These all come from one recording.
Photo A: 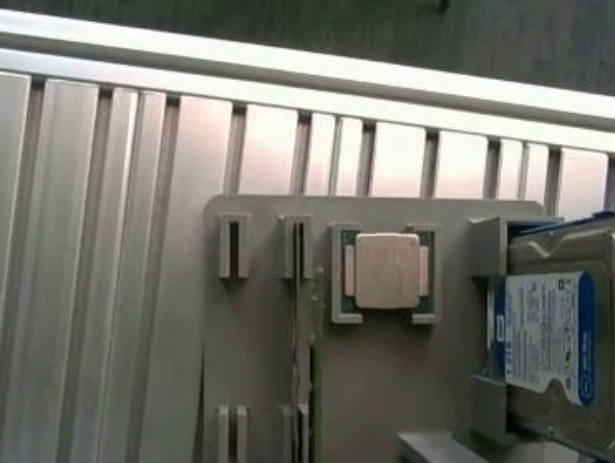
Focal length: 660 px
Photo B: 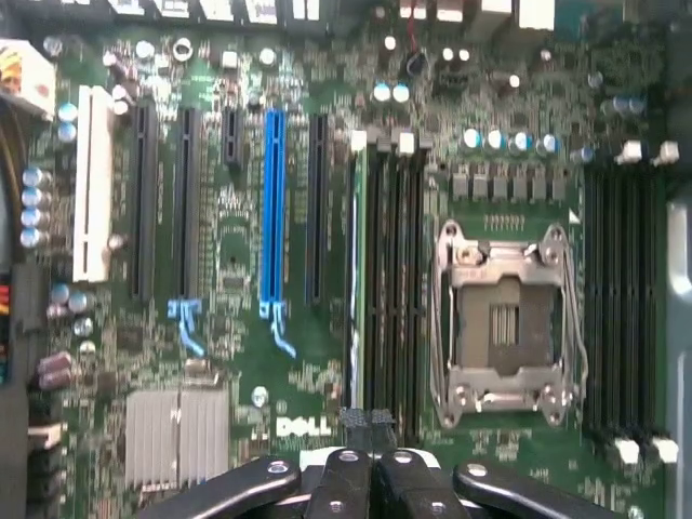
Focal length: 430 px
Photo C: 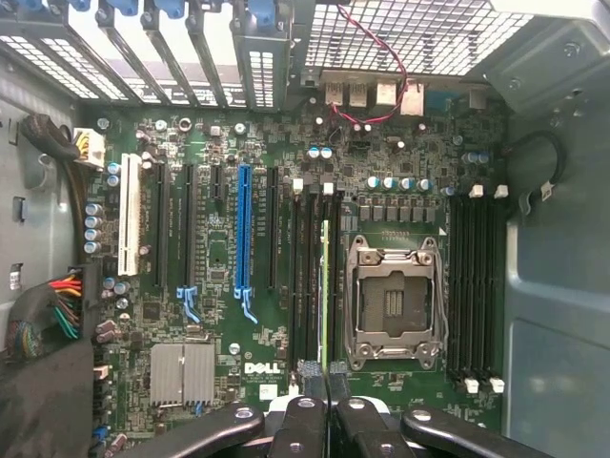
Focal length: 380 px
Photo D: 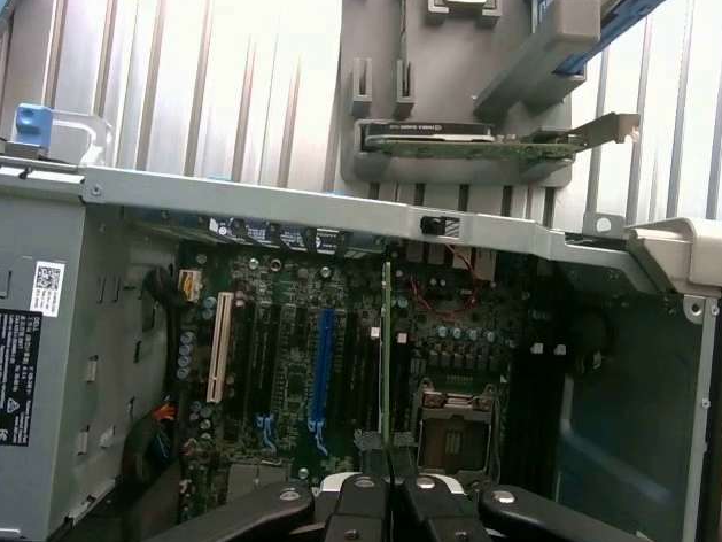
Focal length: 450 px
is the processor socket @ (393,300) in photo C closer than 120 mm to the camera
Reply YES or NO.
NO

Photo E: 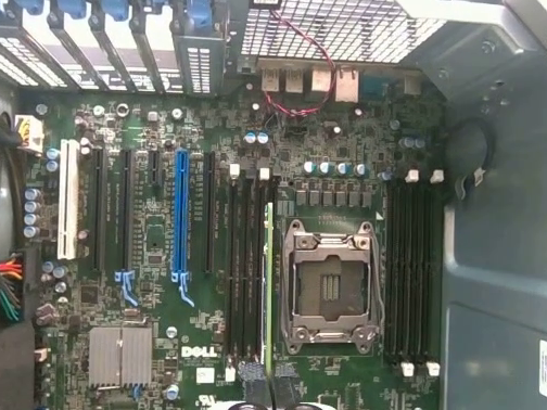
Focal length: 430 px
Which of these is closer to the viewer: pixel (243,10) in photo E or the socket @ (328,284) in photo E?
Pixel (243,10) in photo E

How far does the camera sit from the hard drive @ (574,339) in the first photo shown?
297 mm

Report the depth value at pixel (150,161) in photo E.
313 mm

